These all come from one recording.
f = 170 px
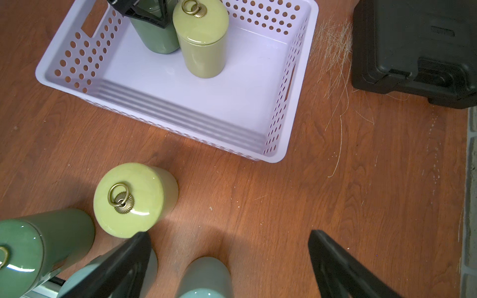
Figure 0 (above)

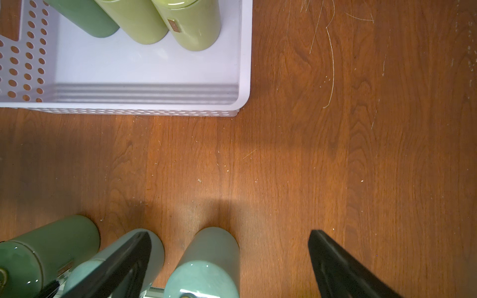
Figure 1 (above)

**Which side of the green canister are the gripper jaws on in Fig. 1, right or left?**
Right.

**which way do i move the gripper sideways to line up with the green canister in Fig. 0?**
Left.

